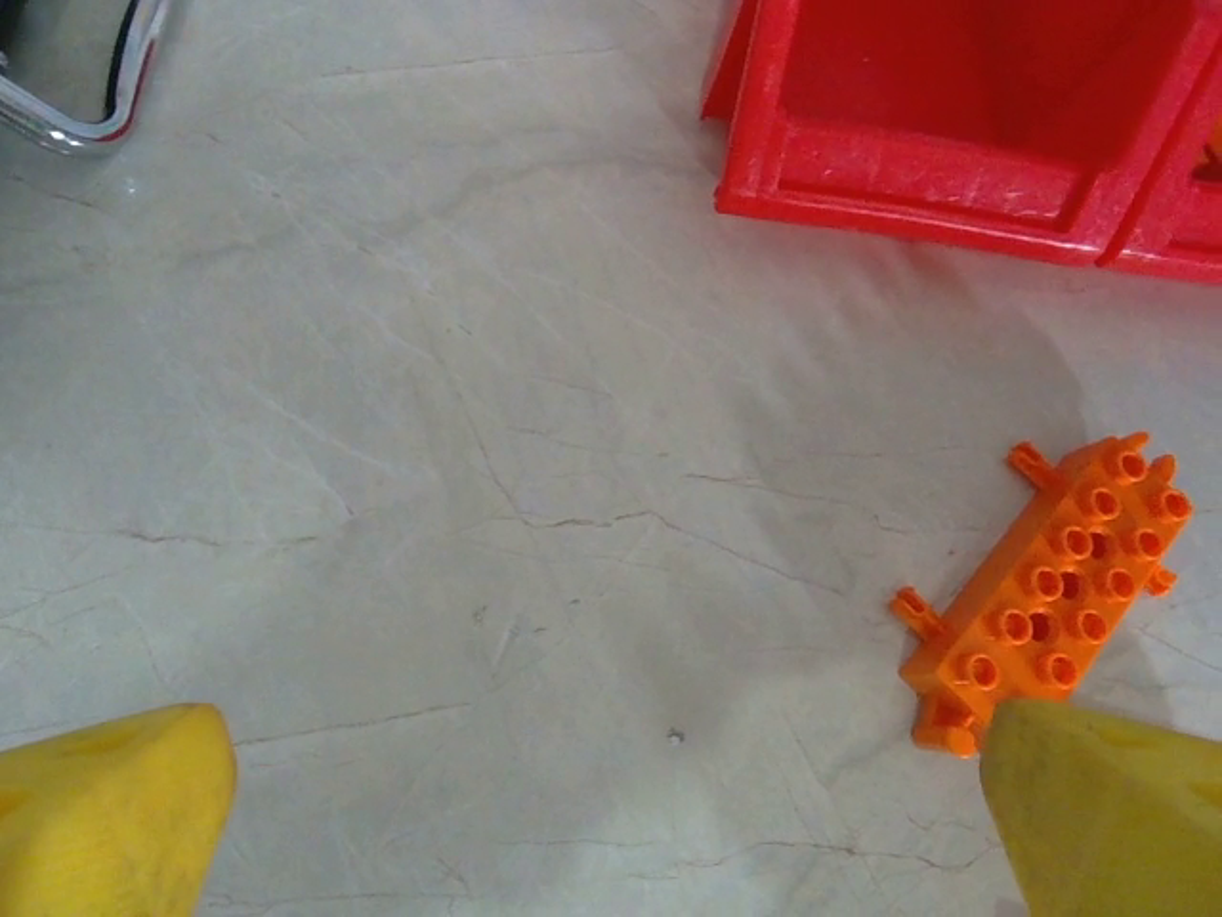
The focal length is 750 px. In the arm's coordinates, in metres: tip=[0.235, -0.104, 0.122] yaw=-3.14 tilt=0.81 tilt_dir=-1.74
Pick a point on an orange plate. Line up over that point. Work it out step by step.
Orange plate: at (1051, 595)
Spot straight below the gripper: (530, 733)
Error right in the picture ≈ 0.136 m
Error up in the picture ≈ 0.035 m
Picture right, in the arm's axes = (cos(yaw), sin(yaw)) = (cos(-3.14), sin(-3.14)) = (-1.000, -0.002)
Picture up, in the arm's axes = (-sin(yaw), cos(yaw)) = (0.002, -1.000)
Move = error right × picture right + error up × picture up = 0.136 × (-1.000, -0.002) + 0.035 × (0.002, -1.000) = (-0.136, -0.035) m
Goal = tip + move = (0.235, -0.104) + (-0.136, -0.035) = (0.099, -0.139) m
Distance to move = √((-0.136)² + (-0.035)²) = 0.140 m
Already lined up (within 0.02 m)? 0.140 ≥ 0.02, so no
